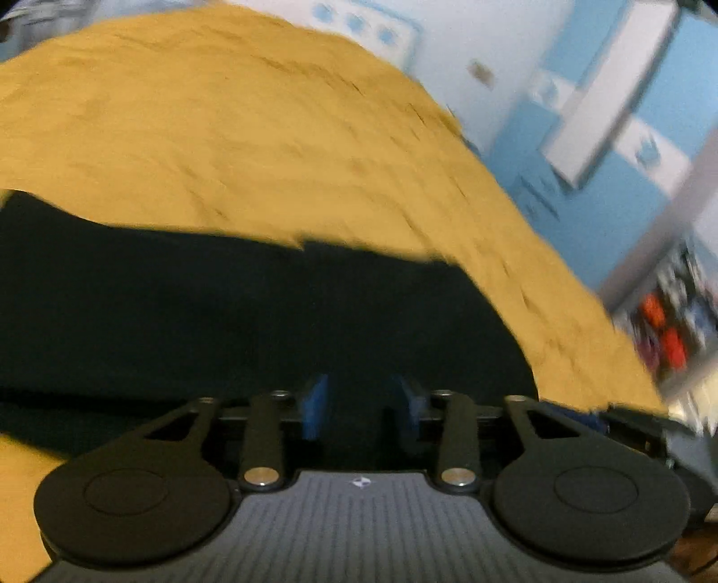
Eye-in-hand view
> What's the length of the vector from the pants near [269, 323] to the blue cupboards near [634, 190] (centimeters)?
158.4
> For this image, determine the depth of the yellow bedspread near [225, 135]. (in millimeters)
418
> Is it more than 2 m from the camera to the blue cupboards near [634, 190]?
No
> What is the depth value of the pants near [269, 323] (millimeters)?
193
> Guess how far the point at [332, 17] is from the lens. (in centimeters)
123.0
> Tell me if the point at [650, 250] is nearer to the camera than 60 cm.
No
